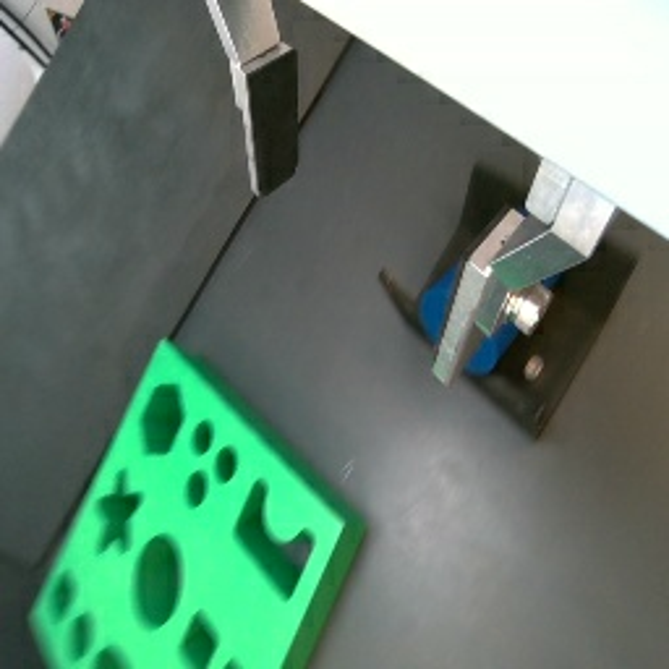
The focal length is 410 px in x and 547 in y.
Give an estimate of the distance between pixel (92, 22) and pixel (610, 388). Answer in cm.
approximately 49.8 cm

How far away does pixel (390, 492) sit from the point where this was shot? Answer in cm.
approximately 31.9 cm

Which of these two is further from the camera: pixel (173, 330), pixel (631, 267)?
pixel (173, 330)

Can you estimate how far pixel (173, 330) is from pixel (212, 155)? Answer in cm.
approximately 14.9 cm

